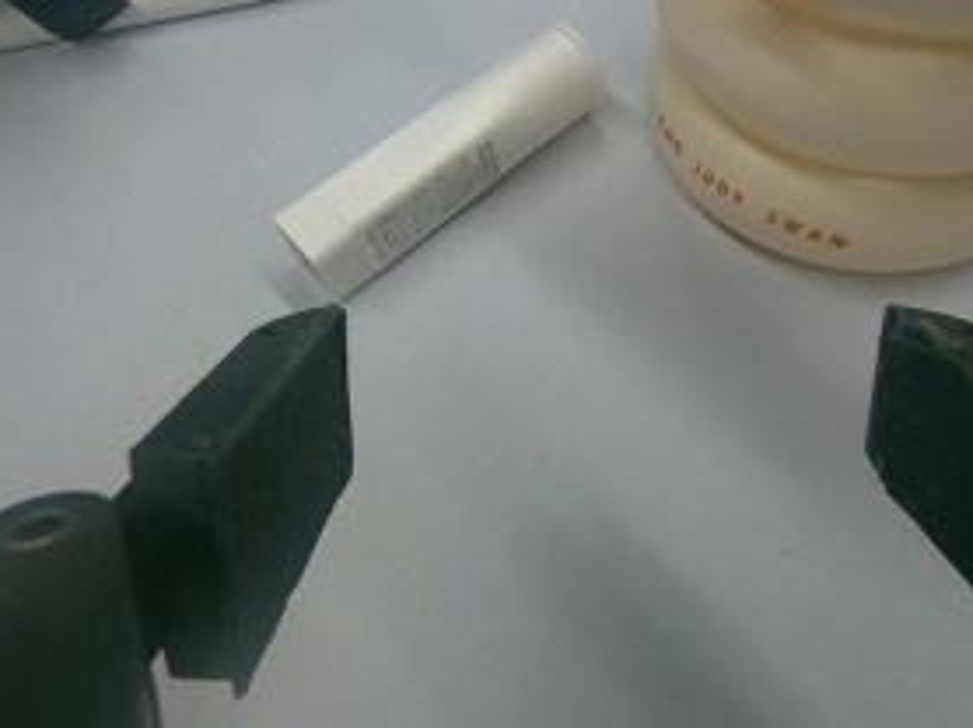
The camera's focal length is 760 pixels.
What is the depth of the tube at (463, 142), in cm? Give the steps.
True size ≈ 8.8 cm
Opposite edges: (306, 260), (589, 48)
Apparent size = √((589 - 306)² + (260 - 48)²) = 354 px
Depth = focal length × true size / apparent size = 760 × 8.8 / 354 = 18.9 cm
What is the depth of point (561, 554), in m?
0.149
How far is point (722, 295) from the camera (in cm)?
17.7
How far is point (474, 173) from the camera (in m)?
0.186
